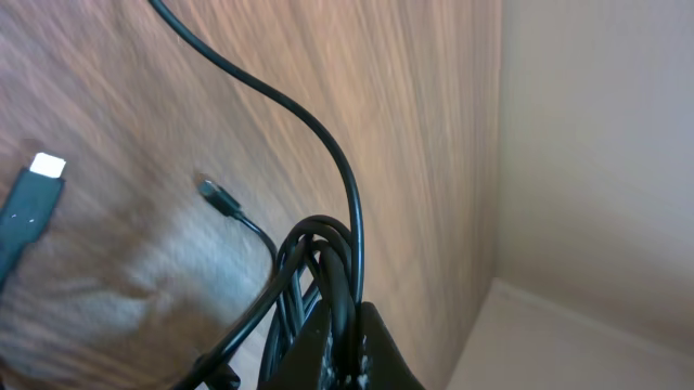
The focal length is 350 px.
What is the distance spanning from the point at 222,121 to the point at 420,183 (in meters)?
0.252

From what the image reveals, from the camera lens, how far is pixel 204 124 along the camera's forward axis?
6.46 inches

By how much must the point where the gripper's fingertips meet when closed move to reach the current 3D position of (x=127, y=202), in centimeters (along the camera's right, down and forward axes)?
(-9.1, -3.1, 5.1)

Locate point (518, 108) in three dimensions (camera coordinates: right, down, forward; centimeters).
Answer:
(26.7, -13.6, 54.6)

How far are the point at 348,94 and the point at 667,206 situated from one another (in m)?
0.568

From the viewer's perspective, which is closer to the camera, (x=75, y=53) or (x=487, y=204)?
(x=75, y=53)

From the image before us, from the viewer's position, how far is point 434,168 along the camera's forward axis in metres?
0.399

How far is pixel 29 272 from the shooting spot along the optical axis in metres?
0.125

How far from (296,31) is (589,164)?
0.543 m

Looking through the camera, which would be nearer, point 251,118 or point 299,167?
point 251,118

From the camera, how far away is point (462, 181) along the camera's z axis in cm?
49.5

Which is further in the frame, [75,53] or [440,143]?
[440,143]

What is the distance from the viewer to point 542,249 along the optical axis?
75.7 cm

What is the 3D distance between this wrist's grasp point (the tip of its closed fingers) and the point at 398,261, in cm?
30.3

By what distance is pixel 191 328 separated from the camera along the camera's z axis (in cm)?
18.9

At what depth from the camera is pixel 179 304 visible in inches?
7.07

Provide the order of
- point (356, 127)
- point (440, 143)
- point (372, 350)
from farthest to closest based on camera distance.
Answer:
1. point (440, 143)
2. point (356, 127)
3. point (372, 350)

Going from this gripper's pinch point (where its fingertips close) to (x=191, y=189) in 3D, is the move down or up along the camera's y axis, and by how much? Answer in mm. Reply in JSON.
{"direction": "up", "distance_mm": 37}

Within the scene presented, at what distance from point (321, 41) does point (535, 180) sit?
55.3cm

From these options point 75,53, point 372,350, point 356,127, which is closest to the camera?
point 372,350

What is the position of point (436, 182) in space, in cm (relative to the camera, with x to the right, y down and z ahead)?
(10.5, -1.6, 41.7)

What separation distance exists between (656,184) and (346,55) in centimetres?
53.9

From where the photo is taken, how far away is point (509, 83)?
523mm

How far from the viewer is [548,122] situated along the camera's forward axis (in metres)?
0.537

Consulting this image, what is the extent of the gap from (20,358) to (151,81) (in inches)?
4.55

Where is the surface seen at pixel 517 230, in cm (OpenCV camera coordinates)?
(36.6, 7.4, 75.4)

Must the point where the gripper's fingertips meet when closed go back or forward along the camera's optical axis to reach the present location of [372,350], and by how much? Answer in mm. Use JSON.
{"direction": "back", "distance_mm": 28}
